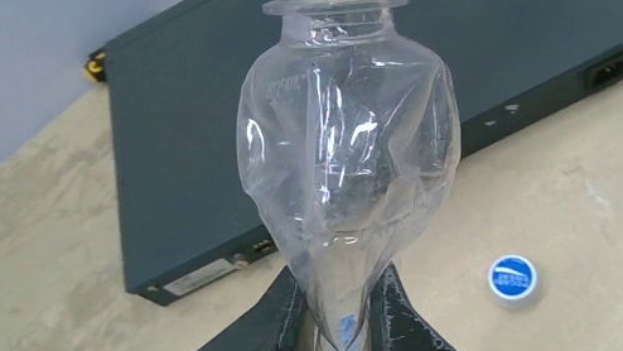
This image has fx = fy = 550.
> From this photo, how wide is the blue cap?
2.9 centimeters.
